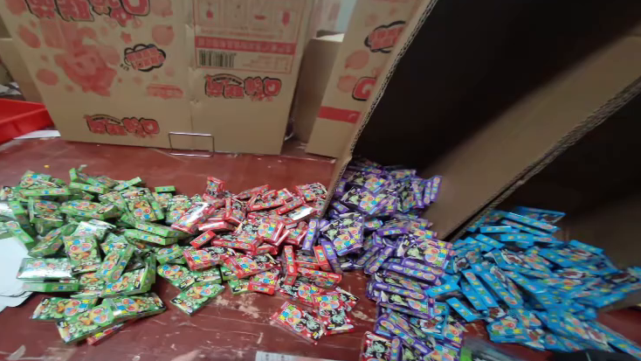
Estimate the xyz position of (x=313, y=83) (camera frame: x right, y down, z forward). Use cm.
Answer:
(-4.2, -39.0, 101.8)

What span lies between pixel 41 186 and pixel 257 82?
65.3 centimetres

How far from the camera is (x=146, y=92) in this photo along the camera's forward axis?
801 millimetres

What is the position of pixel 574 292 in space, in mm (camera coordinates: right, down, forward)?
(408, 254, 531)

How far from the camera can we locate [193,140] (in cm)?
92.6

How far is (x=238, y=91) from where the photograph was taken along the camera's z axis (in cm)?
85.9

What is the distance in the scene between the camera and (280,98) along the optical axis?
2.974 feet

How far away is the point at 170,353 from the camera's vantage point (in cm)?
29.6

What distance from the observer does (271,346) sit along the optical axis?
34.9 cm

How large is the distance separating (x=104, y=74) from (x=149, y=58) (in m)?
0.150

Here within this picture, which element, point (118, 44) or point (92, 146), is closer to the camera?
point (118, 44)

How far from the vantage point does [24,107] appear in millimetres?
905

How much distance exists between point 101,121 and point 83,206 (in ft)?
1.871

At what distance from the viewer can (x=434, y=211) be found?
0.689 meters

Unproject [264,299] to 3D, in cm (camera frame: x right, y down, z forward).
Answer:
(-9.1, 27.3, 42.8)

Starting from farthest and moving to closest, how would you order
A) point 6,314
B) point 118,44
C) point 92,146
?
point 92,146 > point 118,44 > point 6,314

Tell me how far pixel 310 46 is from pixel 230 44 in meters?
0.303

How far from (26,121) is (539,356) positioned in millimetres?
1582

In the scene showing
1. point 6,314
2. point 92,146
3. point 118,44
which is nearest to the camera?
point 6,314

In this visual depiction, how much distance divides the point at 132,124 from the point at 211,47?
1.234 feet

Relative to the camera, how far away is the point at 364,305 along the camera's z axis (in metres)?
0.472

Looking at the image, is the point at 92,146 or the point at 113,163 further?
the point at 92,146
